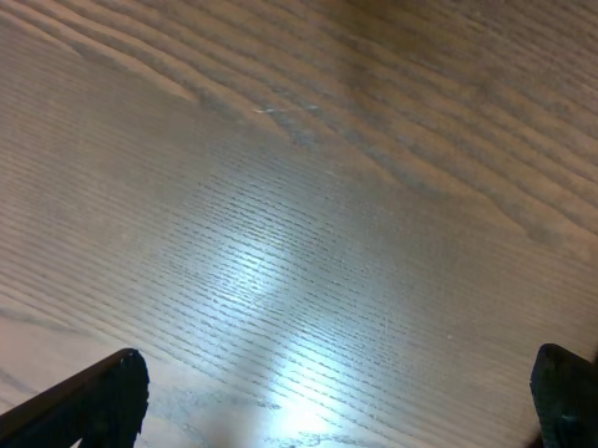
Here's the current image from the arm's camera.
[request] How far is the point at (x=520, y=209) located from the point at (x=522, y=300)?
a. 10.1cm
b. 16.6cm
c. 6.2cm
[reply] c
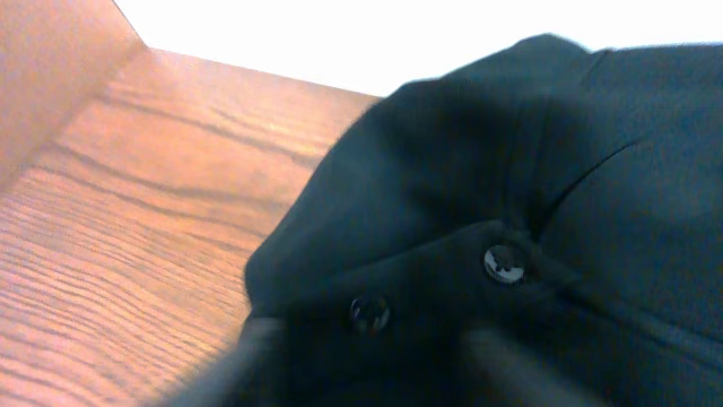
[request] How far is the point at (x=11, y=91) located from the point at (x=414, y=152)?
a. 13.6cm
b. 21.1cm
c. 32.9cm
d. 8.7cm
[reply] c
